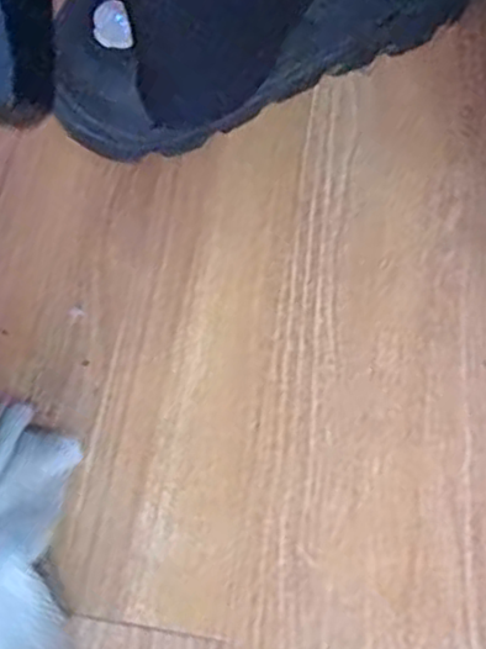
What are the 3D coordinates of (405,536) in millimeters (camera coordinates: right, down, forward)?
(70, 91, 350)

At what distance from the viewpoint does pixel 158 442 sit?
358mm

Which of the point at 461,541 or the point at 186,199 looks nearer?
the point at 461,541

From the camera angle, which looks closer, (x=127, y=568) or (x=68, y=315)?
(x=127, y=568)

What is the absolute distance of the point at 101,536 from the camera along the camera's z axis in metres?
0.338

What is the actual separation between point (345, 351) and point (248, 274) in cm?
6.1

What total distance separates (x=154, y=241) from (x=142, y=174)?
0.040 metres

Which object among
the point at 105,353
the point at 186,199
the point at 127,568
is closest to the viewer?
the point at 127,568

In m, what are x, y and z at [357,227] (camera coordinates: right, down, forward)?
(0.058, -0.049, 0.417)

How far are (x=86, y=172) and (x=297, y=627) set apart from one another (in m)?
0.243

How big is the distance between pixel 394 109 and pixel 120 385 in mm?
222

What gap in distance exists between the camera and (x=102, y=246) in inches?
15.86

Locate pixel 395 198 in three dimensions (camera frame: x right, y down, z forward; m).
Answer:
(0.079, -0.066, 0.427)

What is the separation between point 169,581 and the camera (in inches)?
13.08

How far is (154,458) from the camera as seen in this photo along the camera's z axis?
355 mm

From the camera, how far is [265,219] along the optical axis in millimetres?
414

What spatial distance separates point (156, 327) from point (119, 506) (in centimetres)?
8.6

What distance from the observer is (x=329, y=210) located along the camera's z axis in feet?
1.381

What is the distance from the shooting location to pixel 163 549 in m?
0.337

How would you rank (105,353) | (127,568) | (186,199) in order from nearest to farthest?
(127,568), (105,353), (186,199)

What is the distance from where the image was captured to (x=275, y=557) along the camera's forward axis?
0.339 meters

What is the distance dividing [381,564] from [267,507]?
0.054 meters

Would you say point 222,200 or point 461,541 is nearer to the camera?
point 461,541
